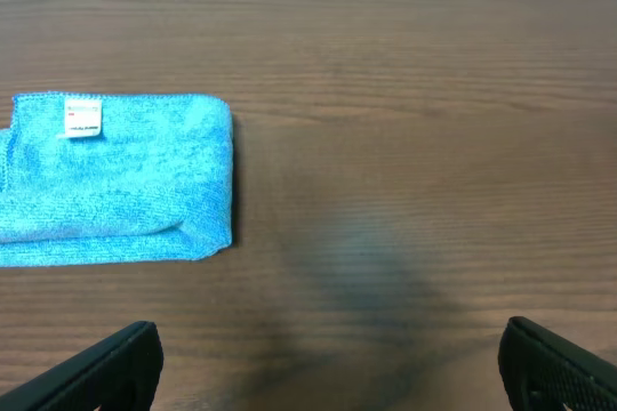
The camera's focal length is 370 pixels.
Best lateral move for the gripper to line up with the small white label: left.
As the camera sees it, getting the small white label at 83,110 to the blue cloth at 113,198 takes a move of 4 cm right, 6 cm down and 4 cm back.
